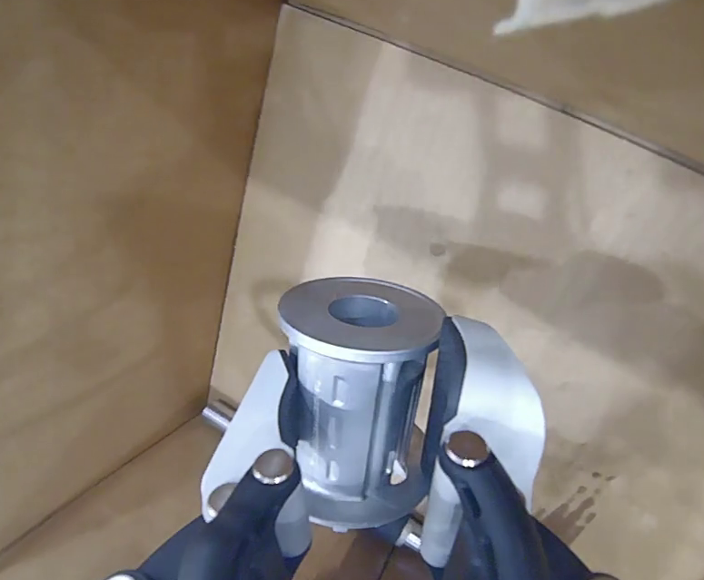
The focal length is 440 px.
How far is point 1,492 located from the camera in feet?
0.53

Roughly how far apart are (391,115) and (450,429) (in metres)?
0.14

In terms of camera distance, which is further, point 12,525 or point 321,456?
point 12,525

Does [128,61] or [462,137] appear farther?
[462,137]

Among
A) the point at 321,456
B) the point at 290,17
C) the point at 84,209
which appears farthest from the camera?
the point at 290,17

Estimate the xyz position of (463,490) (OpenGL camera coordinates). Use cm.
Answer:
(2.0, -3.7, -7.4)

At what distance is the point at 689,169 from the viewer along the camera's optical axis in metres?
0.14

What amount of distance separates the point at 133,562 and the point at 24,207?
0.15 m

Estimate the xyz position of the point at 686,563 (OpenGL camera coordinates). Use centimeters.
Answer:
(15.3, -12.6, -17.4)

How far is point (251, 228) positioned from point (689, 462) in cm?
22.3

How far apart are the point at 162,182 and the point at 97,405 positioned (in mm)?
99

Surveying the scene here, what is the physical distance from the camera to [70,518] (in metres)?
0.20

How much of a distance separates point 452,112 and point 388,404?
4.65 inches

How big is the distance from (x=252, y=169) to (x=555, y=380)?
167mm

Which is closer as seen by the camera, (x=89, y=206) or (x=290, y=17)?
(x=89, y=206)

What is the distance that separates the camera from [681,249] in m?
0.15

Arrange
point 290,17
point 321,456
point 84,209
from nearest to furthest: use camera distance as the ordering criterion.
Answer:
point 321,456 < point 84,209 < point 290,17

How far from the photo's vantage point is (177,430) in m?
0.25

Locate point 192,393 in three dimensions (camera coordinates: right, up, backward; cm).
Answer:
(-9.3, -6.3, -25.5)

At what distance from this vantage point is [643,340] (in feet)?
0.53

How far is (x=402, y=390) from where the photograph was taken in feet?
0.36

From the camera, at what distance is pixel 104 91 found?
0.437 feet

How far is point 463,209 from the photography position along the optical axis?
17.8 cm
